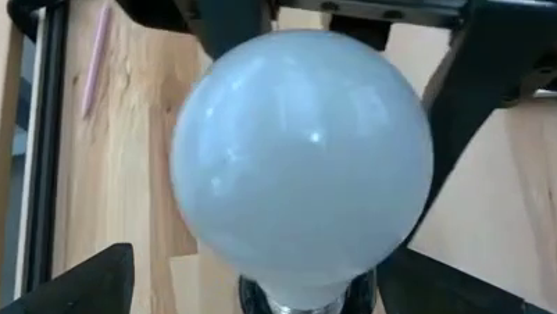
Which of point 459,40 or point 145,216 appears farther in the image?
point 145,216

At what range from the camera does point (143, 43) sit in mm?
474

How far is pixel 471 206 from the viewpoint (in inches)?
14.63

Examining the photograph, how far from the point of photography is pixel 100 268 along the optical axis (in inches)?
3.23

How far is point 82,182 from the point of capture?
42.7 centimetres

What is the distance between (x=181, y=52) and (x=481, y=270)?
0.335m

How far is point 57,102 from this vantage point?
1.516ft

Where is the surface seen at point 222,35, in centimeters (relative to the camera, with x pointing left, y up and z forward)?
(1.9, 3.9, 14.7)

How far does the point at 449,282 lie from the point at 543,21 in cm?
8.5

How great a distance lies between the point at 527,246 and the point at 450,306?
318 millimetres

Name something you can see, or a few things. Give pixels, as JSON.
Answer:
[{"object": "lightbulb", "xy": [303, 163]}]

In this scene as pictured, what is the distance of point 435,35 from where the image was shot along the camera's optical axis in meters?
0.429

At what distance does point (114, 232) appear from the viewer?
40.3 centimetres

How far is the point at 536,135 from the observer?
0.386m

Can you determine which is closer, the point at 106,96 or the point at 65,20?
the point at 106,96

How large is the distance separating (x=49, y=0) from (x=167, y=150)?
0.244m

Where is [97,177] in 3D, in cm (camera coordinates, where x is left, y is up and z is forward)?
(17.9, -2.0, 42.7)

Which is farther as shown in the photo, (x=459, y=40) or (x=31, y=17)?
(x=31, y=17)
